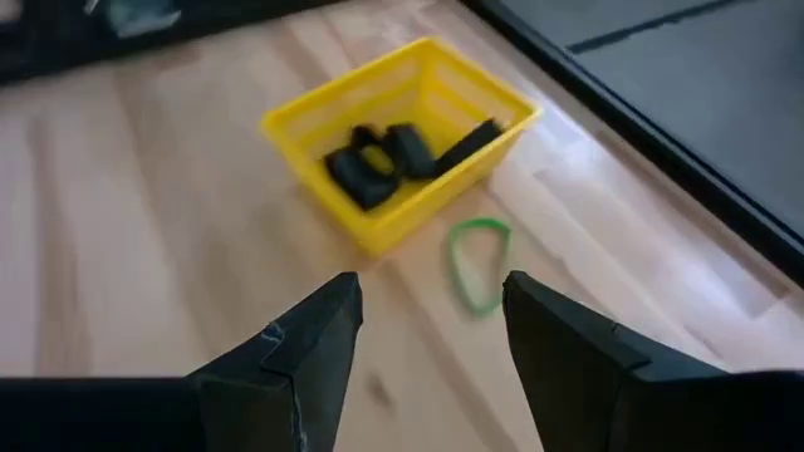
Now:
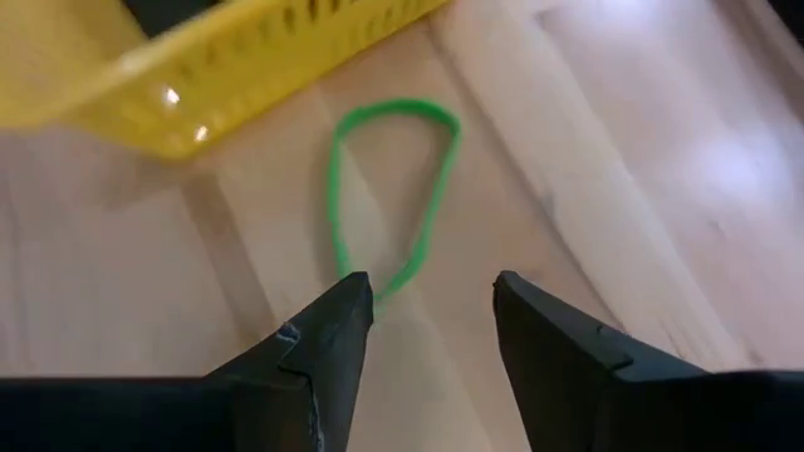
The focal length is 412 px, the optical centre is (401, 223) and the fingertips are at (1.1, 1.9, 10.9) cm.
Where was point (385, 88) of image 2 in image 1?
[469, 215]
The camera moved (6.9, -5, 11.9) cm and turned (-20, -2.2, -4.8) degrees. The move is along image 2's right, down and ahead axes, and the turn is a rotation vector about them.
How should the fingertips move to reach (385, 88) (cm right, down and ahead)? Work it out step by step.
Same point in image 1: (469, 215)
Lens distortion: small
With the camera's turn undone = (469, 215) rotated by (20, 2.2, 4.8) degrees = (498, 71)
Disparity in x = 498 - 385 = 113 px
Pixels from centre = 498 - 401 = 97 px
Depth = (focal length · move right - pixels from centre · move ahead) / disparity = (412 · 6.9 - 97 · 11.9) / 113 = (2842.8 - 1154.3) / 113 = 1688.5 / 113 = 14.9 cm
Right of the camera = (x - centre x) · depth / focal length = (385 - 401) · 14.9 / 412 = -0.6 cm
Down from the camera = (y - centre y) · depth / focal length = (88 - 223) · 14.9 / 412 = -4.9 cm
From the fingertips = (right, down, depth) - fingertips = (-0.6, -4.9, 14.9) - (1.1, 1.9, 10.9) = (-1.7, -6.8, 4.0) cm
Between the fingers? no
